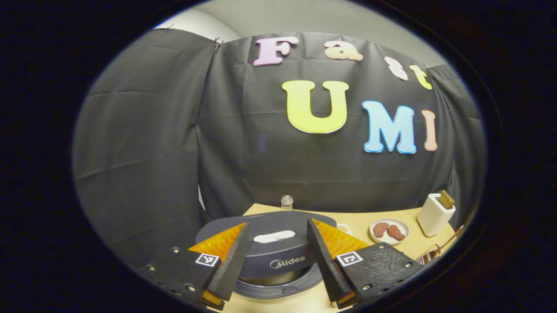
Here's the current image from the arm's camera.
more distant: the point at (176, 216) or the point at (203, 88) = The point at (203, 88).
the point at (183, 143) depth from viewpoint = 66.2 centimetres.
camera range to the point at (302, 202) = 69.0 centimetres.
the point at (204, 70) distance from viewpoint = 71.1 centimetres.
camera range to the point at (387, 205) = 58.5 centimetres.
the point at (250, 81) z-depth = 69.4 centimetres.
